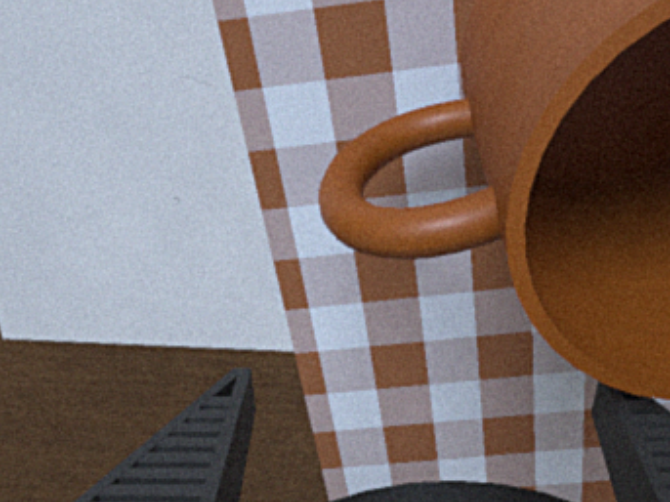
From fingertips to the mug, what's the distance?
Options: 220 mm | 108 mm
Answer: 108 mm
What forward advance puts the fingertips level with the spot at pixel (409, 167)?
Options: 83 mm | 154 mm
Answer: 83 mm
